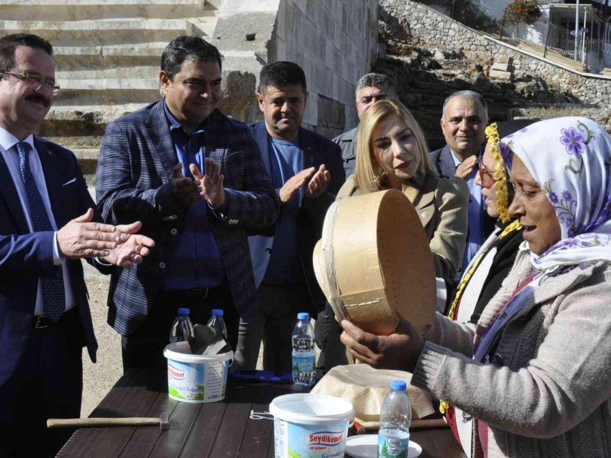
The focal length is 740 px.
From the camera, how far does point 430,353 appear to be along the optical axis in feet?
5.69

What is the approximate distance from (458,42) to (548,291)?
28353 millimetres

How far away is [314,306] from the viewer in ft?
13.0

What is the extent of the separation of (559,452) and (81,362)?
191cm

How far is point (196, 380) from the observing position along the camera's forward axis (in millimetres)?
2471

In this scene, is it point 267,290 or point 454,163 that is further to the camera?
point 454,163

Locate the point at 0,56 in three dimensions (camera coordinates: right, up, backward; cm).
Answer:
(-119, 67, -286)

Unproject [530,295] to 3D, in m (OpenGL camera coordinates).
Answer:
(0.57, -0.17, -1.88)

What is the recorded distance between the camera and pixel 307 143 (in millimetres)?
4427

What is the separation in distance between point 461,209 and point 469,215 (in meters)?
0.93

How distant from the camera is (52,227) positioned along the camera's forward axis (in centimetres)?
286

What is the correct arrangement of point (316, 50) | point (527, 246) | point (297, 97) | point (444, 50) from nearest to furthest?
point (527, 246)
point (297, 97)
point (316, 50)
point (444, 50)

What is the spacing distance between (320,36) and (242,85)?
17.6 feet

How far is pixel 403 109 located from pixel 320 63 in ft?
24.7

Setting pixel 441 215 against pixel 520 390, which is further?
pixel 441 215

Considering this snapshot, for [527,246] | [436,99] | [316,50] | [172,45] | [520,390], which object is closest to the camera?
[520,390]

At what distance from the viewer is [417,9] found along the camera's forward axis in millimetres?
28525

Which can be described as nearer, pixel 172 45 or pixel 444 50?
pixel 172 45

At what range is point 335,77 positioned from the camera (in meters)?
12.4

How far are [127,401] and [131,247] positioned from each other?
522 mm

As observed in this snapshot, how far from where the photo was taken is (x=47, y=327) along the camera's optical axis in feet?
9.07

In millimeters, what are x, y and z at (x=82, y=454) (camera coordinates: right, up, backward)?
(-624, -631, -2049)

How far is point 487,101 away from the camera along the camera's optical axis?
20.8m
